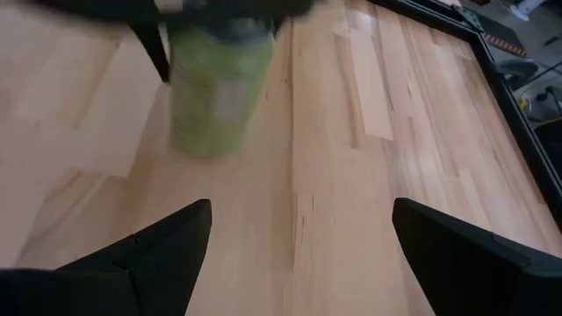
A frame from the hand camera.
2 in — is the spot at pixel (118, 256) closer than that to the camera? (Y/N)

N

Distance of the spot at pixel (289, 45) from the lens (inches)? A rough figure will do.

approximately 15 in

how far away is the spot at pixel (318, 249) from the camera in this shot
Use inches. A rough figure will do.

approximately 10 in

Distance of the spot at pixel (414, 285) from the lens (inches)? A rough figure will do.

approximately 10 in

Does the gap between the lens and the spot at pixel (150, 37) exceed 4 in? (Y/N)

Y

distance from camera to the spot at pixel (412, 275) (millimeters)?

approximately 268 mm

